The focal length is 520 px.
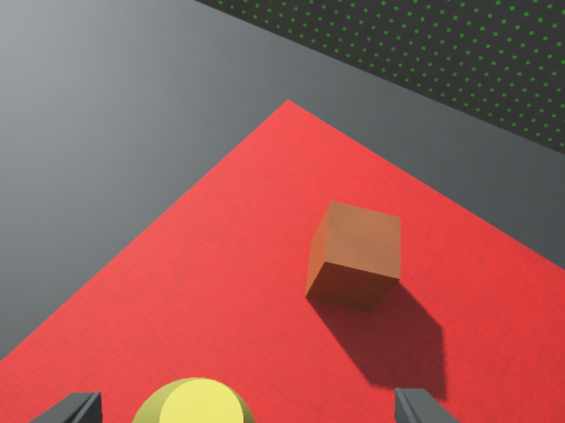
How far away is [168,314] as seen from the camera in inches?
12.69

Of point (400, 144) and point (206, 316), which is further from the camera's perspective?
point (400, 144)

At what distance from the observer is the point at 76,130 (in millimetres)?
396

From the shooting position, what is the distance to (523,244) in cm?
42.3

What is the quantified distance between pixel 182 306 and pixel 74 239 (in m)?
0.086

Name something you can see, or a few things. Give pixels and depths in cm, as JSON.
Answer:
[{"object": "block", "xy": [354, 257], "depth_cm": 31.9}]

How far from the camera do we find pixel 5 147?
37.2 centimetres

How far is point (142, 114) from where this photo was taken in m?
0.420

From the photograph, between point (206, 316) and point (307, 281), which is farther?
point (307, 281)

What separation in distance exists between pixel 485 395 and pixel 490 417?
0.014m

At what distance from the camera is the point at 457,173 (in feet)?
1.508

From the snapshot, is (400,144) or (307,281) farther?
(400,144)

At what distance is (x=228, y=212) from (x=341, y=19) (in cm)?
51.3

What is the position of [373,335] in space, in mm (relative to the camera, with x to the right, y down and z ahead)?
(61, 83, 345)

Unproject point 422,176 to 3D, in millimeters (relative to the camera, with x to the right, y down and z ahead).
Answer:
(121, -30, 448)

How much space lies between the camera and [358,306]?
1.148 feet

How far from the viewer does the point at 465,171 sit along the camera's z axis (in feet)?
1.521

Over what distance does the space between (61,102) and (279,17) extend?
491mm
